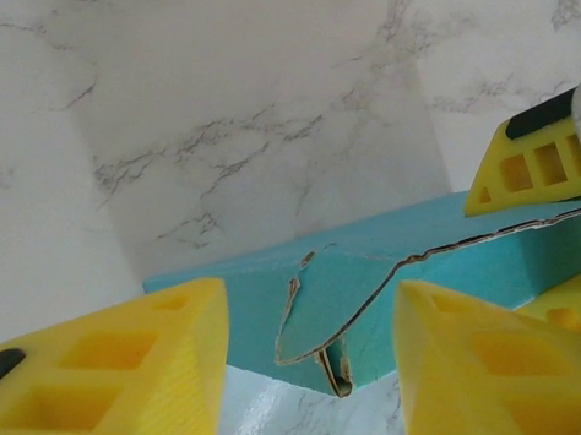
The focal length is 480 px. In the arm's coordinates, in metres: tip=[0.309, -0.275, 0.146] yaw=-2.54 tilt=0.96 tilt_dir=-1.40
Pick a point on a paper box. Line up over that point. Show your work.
Paper box: pixel (310, 298)
Where the gripper would land: (153, 307)
Error right in the picture ≈ 0.006 m
Error up in the picture ≈ 0.002 m
Picture right, in the arm's axes = (cos(yaw), sin(yaw)) = (cos(-2.54), sin(-2.54)) = (-0.824, -0.566)
Picture up, in the arm's axes = (-sin(yaw), cos(yaw)) = (0.566, -0.824)
Move = error right × picture right + error up × picture up = 0.006 × (-0.824, -0.566) + 0.002 × (0.566, -0.824) = (-0.004, -0.005) m
New position = tip + move = (0.309, -0.275) + (-0.004, -0.005) = (0.305, -0.280) m
Distance to move = √((-0.004)² + (-0.005)²) = 0.006 m
Already lined up (within 0.02 m)? 0.006 < 0.02, so yes
